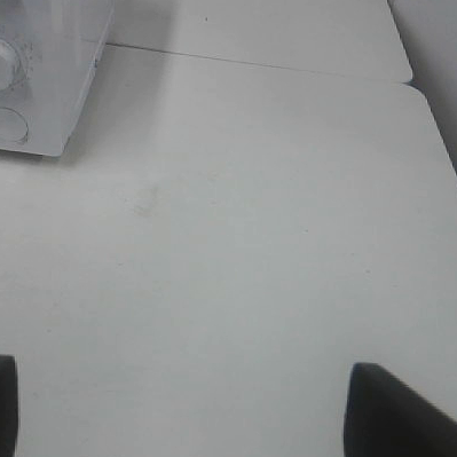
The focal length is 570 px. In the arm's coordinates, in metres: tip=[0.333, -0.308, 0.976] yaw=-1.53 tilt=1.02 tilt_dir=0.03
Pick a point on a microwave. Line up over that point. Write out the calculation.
Microwave: pixel (17, 65)
Going straight down, the gripper lands: below the image
Error right in the image ≈ -0.125 m
Error up in the image ≈ 0.341 m
Image right, in the arm's axes = (cos(yaw), sin(yaw)) = (cos(-1.53), sin(-1.53)) = (0.041, -0.999)
Image up, in the arm's axes = (-sin(yaw), cos(yaw)) = (0.999, 0.041)
Move = error right × image right + error up × image up = -0.125 × (0.041, -0.999) + 0.341 × (0.999, 0.041) = (0.336, 0.139) m
New position = tip + move = (0.333, -0.308) + (0.336, 0.139) = (0.669, -0.169) m
Distance to move = √(0.336² + 0.139²) = 0.364 m
Lined up already (within 0.02 m)? 0.364 ≥ 0.02, so no
